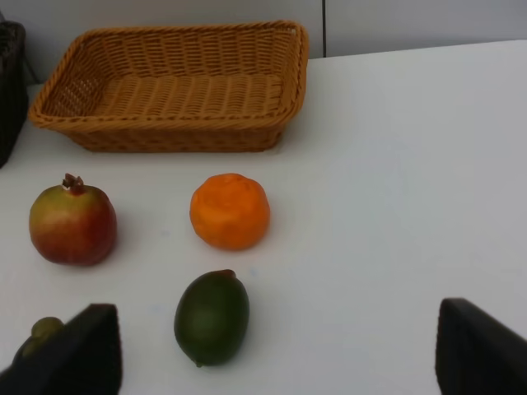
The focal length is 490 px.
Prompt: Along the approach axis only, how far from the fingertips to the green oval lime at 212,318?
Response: About 20.3 cm.

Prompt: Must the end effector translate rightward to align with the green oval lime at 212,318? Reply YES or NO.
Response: NO.

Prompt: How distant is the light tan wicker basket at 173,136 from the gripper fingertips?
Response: About 43.4 cm.

